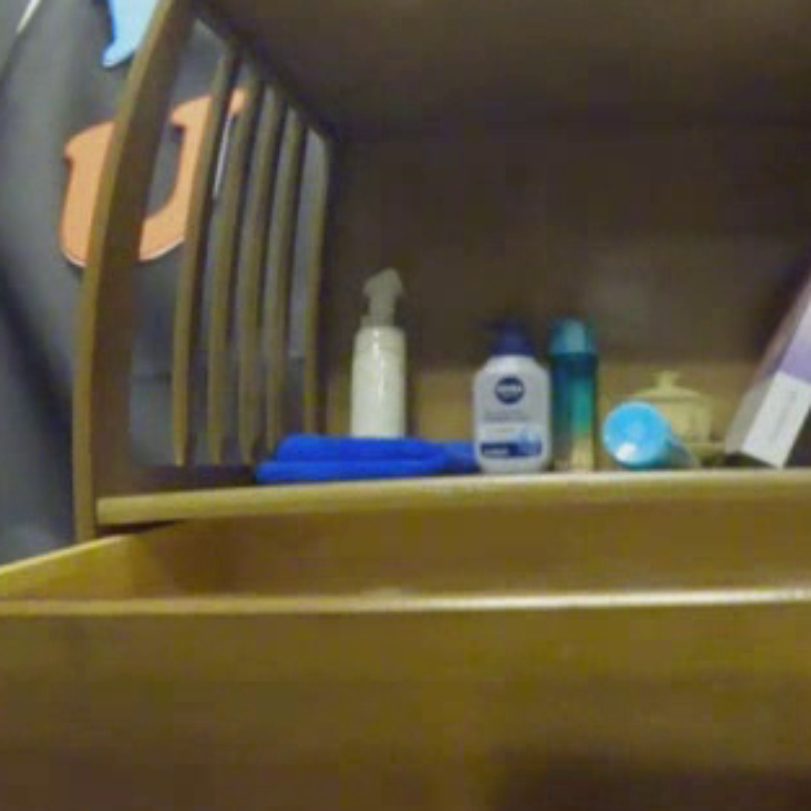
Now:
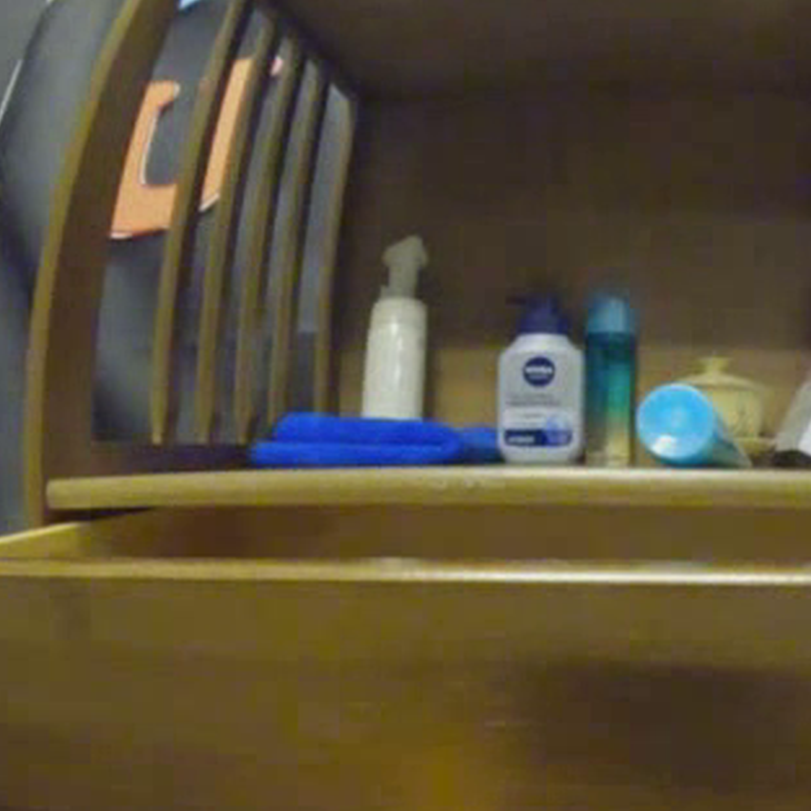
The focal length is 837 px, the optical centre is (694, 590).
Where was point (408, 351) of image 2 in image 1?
[389, 374]
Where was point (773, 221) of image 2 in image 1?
[716, 241]
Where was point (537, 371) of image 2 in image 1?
[508, 390]
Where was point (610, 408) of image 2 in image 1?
[574, 421]
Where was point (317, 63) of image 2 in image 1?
[297, 108]
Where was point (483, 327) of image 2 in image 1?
[457, 350]
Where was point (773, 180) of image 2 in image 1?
[713, 206]
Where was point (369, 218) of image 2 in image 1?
[347, 250]
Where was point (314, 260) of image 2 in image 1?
[300, 291]
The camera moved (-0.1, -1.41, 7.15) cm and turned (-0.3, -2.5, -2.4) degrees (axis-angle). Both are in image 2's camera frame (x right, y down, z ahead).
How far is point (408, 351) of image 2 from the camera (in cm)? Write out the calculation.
Same point in image 1: (389, 374)
Lens distortion: too large to triangulate
Depth ~ 54.7 cm
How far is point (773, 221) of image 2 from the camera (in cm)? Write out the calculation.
Same point in image 1: (716, 241)
Lens distortion: too large to triangulate
Depth ~ 58.9 cm
